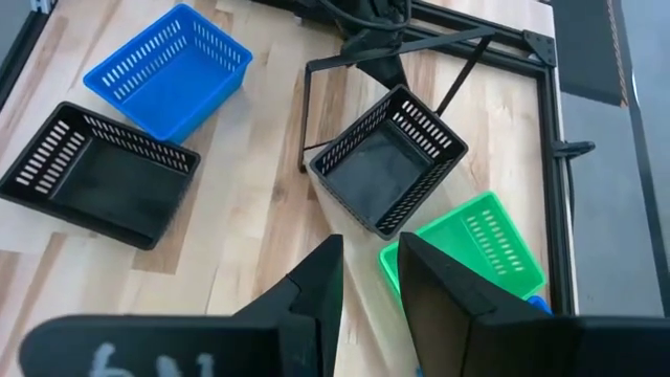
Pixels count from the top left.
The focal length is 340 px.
Give me the depth of the spot at [335, 113]. I need it in metres.
0.496 m
What's the depth to the spot at [153, 312] in metres?
0.364 m
Depth estimate for the spot at [592, 80], please. I need it in metres.
1.756 m
